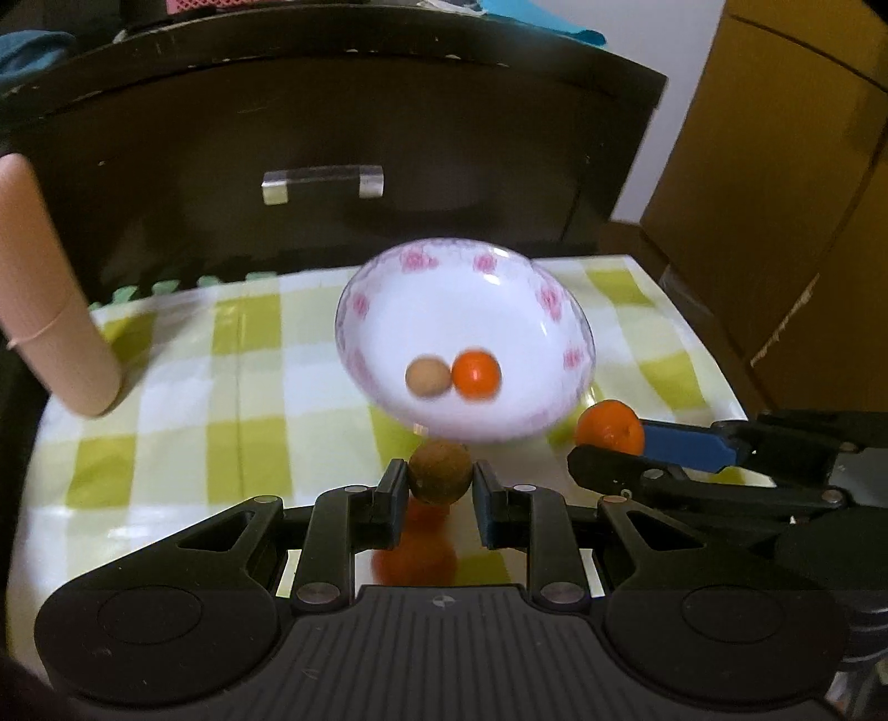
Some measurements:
Question: If the camera's view of one object were obstructed by the other after lining them up, which would be getting obstructed, the brown round fruit located at [440, 472] or the small orange located at [476, 375]?
Answer: the small orange

Question: Dragging both straight at the camera, does the brown round fruit located at [440, 472] reach it before the metal handle located at [371, 182]?
Answer: yes

